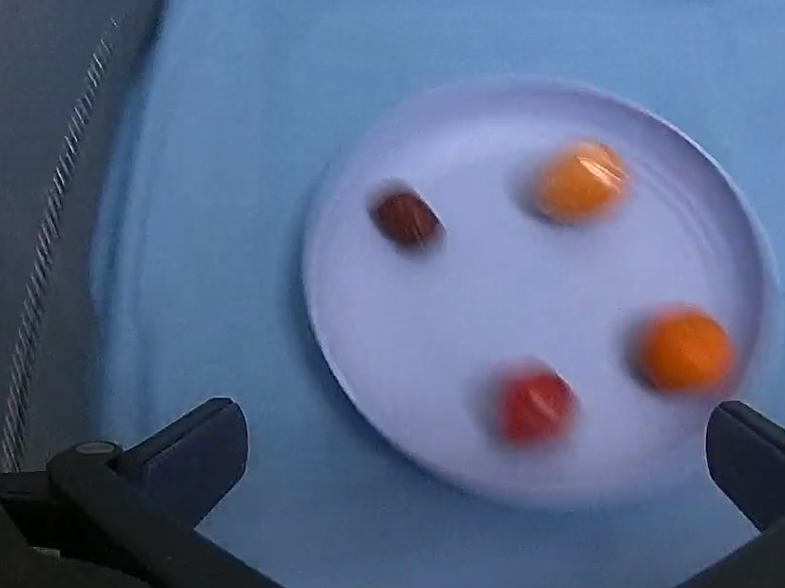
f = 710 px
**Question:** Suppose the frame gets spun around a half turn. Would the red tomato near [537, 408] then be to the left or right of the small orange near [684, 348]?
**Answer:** right

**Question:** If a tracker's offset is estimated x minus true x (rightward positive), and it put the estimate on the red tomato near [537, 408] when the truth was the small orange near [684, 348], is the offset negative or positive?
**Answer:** negative

